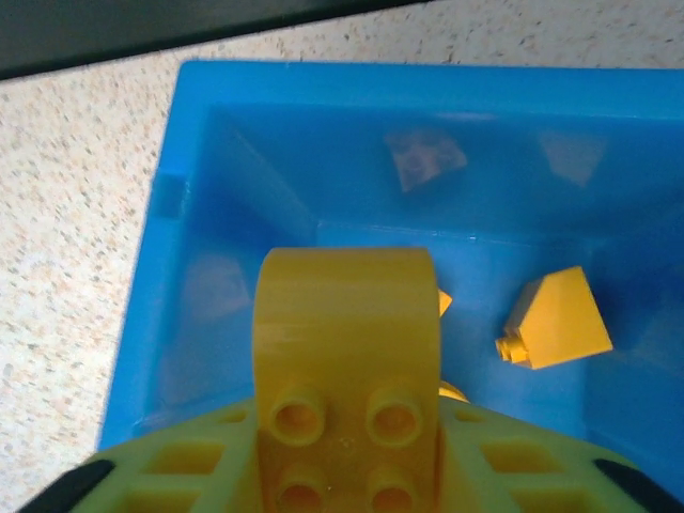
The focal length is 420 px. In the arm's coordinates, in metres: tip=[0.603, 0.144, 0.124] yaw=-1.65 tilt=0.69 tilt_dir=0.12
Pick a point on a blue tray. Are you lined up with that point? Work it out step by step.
Blue tray: pixel (524, 173)
Where the gripper would land, going straight down: (349, 416)
Offset right in the picture ≈ 0.047 m
Offset up in the picture ≈ 0.063 m
Picture right, in the arm's axes = (cos(yaw), sin(yaw)) = (cos(-1.65), sin(-1.65)) = (-0.079, -0.997)
Picture up, in the arm's axes = (-sin(yaw), cos(yaw)) = (0.997, -0.079)
Move = offset right × picture right + offset up × picture up = 0.047 × (-0.079, -0.997) + 0.063 × (0.997, -0.079) = (0.059, -0.052) m
Goal = tip + move = (0.603, 0.144) + (0.059, -0.052) = (0.662, 0.092) m
Length of the move = √(0.059² + (-0.052)²) = 0.079 m
Lined up (within 0.02 m)? 0.079 ≥ 0.02, so no
